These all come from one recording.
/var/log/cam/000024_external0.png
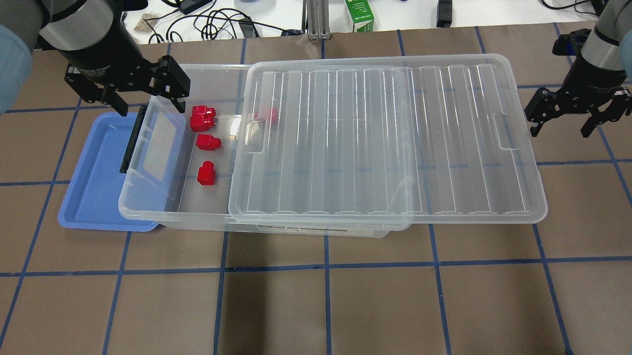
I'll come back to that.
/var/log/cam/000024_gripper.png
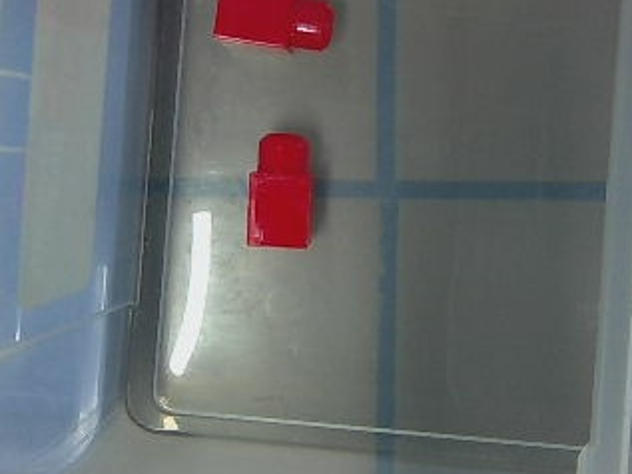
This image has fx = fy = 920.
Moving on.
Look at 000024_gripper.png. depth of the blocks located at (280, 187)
45.4 cm
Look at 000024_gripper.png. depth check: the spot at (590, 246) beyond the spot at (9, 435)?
Yes
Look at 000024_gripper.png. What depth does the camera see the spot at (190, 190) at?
48.8 cm
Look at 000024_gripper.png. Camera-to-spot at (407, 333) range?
48.9 cm
